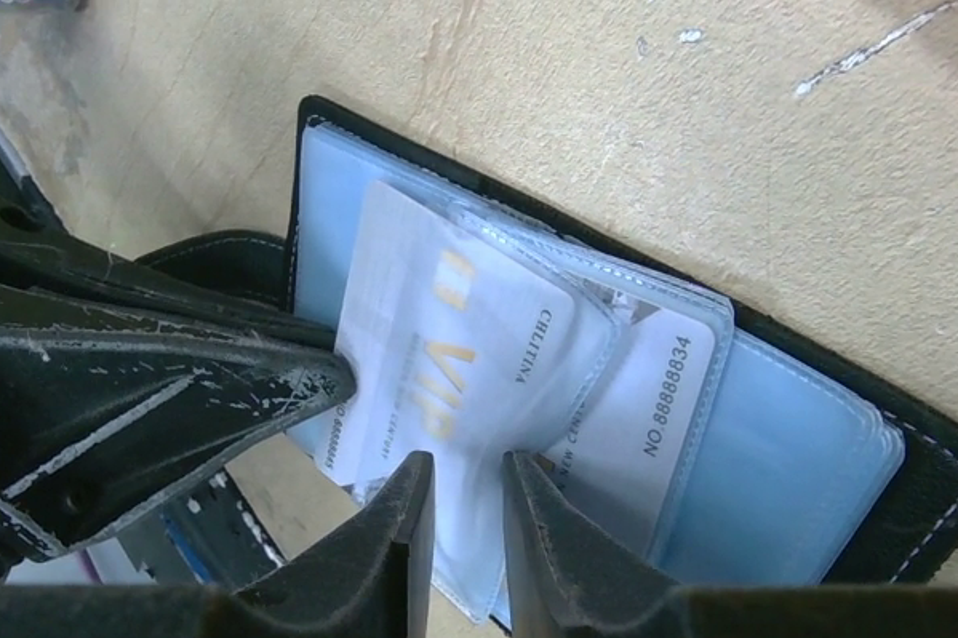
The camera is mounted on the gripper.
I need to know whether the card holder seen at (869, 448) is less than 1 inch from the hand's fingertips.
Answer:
no
